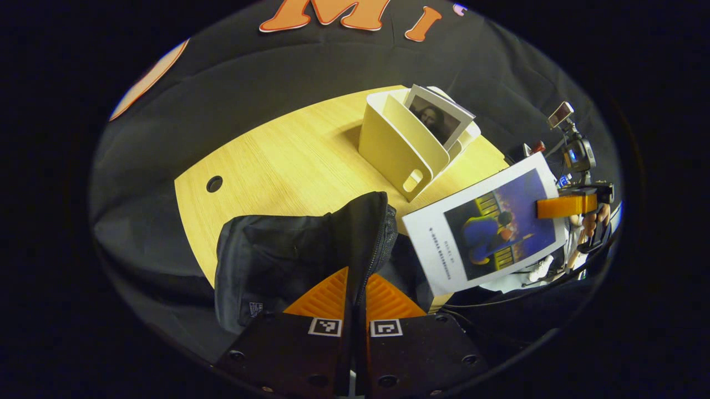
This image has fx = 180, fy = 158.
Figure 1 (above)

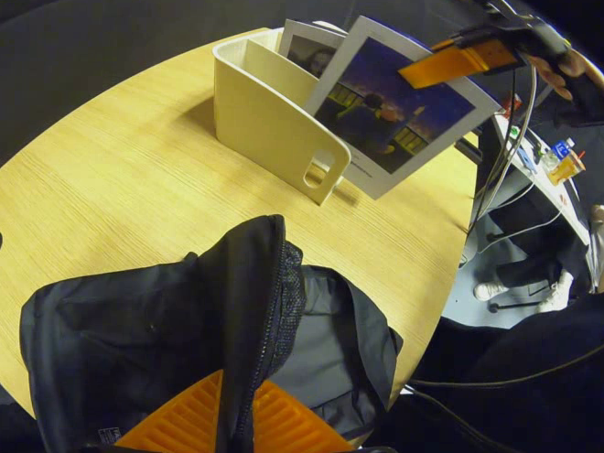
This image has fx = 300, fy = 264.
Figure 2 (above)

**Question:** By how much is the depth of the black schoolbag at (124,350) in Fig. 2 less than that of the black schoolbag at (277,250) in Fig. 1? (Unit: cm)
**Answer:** 6.5 centimetres

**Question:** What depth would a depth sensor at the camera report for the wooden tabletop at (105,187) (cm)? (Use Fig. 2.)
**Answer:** 38.0 centimetres

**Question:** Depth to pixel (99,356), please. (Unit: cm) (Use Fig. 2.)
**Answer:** 23.2 centimetres

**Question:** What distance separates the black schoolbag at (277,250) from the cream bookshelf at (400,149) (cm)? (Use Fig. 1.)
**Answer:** 33.9 centimetres

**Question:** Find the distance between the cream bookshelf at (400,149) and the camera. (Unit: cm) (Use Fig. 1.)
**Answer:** 34.8 centimetres

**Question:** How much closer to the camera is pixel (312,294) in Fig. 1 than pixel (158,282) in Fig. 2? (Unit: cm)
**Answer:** 20.9 centimetres

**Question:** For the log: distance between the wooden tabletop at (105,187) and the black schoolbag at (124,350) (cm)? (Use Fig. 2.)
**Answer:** 29.0 centimetres

